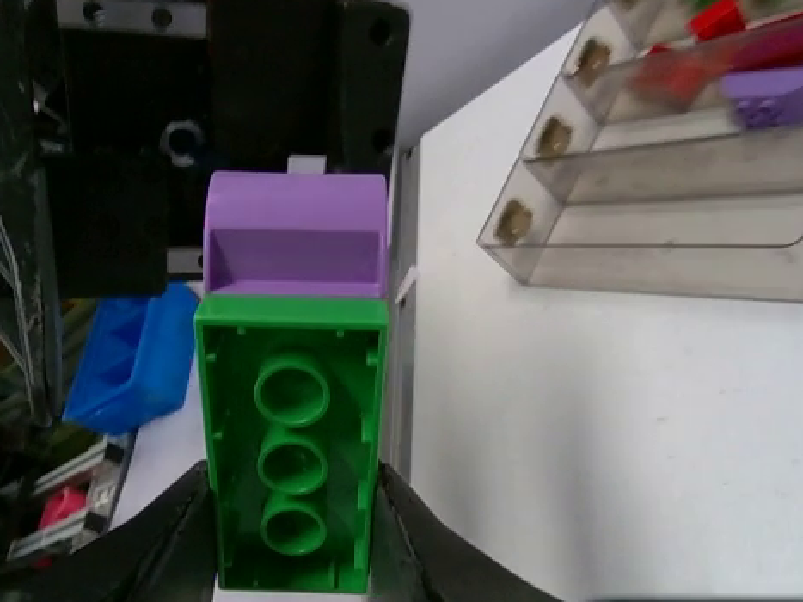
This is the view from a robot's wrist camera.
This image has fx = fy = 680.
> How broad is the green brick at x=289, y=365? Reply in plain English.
It measures about 32 millimetres.
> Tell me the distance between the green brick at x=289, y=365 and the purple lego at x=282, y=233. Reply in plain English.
The distance is about 24 millimetres.
